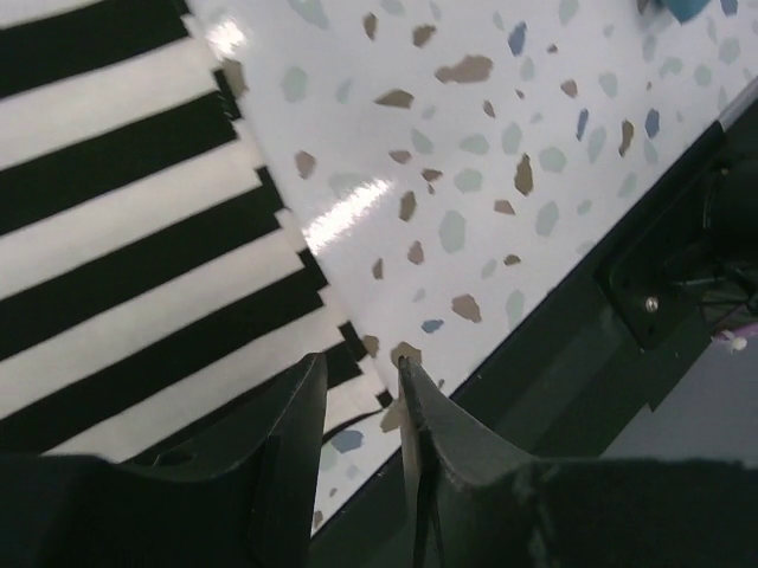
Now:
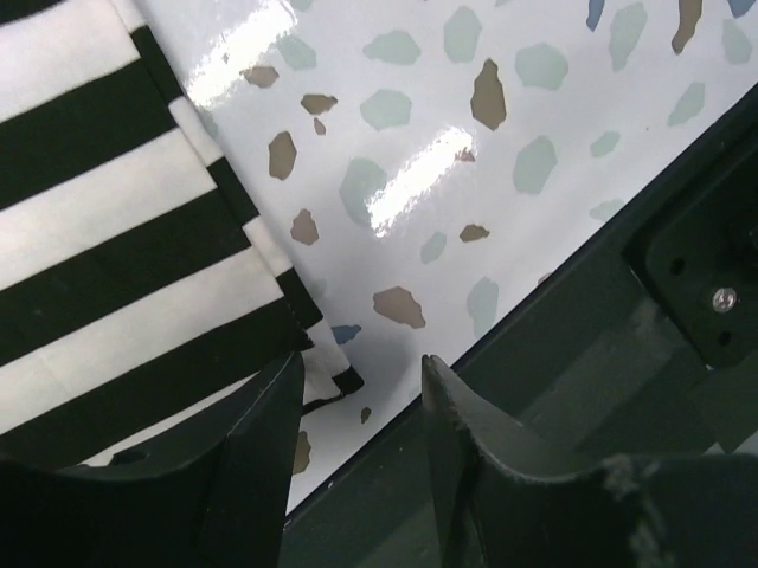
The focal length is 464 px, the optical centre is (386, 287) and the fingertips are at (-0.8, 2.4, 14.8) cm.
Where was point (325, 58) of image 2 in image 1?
[437, 148]
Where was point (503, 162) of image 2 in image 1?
[530, 216]
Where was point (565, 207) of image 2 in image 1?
[562, 245]
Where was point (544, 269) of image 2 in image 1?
[550, 284]
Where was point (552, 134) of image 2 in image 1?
[557, 200]
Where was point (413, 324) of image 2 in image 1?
[474, 320]
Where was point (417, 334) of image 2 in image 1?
[476, 326]
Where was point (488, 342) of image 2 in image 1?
[517, 333]
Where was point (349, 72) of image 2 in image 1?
[450, 157]
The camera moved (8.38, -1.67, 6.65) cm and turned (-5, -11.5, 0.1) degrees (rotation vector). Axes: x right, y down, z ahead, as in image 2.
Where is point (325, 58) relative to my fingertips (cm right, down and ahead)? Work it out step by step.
Same point in image 1: (437, 148)
Lens distortion: small
Without the rotation = (437, 148) rotated by (5, 11.5, -0.1) degrees = (538, 95)
Parallax in x = 538 - 325 = 213 px
Pixels from centre = 538 - 386 = 152 px
Depth = (focal length * move right - pixels from centre * move ahead) / parallax = (464 * 8.38 - 152 * 6.65) / 213 = (3888.32 - 1010.8) / 213 = 2877.52 / 213 = 13.5 cm
Right of the camera = (x - centre x) * depth / focal length = (325 - 386) * 13.5 / 464 = -1.8 cm
Down from the camera = (y - centre y) * depth / focal length = (58 - 287) * 13.5 / 464 = -6.7 cm
Offset = (right, down, depth) - fingertips = (-1.8, -6.7, 13.5) - (-0.8, 2.4, 14.8) = (-1.0, -9.1, -1.3) cm
Between the fingers? no
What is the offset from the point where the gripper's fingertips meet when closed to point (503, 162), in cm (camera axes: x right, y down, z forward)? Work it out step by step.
Same point in image 1: (530, 216)
Lens distortion: small
Without the rotation = (530, 216) rotated by (5, 11.5, -0.1) degrees = (644, 165)
Parallax in x = 644 - 503 = 141 px
Pixels from centre = 644 - 386 = 258 px
Depth = (focal length * move right - pixels from centre * move ahead) / parallax = (464 * 8.38 - 258 * 6.65) / 141 = (3888.32 - 1715.7) / 141 = 2172.62 / 141 = 15.4 cm
Right of the camera = (x - centre x) * depth / focal length = (503 - 386) * 15.4 / 464 = 3.9 cm
Down from the camera = (y - centre y) * depth / focal length = (162 - 287) * 15.4 / 464 = -4.1 cm
Offset = (right, down, depth) - fingertips = (3.9, -4.1, 15.4) - (-0.8, 2.4, 14.8) = (4.7, -6.5, 0.6) cm
Between the fingers? no
